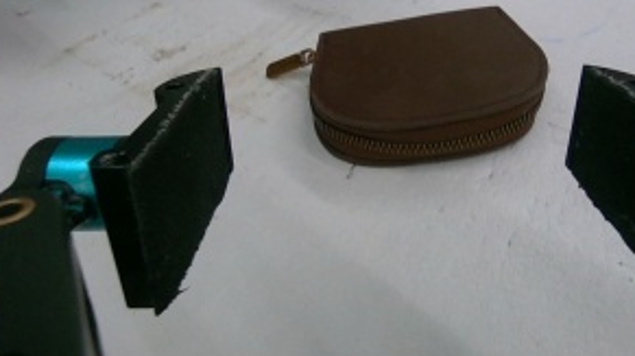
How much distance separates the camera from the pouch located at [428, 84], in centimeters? 20.6 cm
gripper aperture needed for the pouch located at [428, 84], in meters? 0.103 m
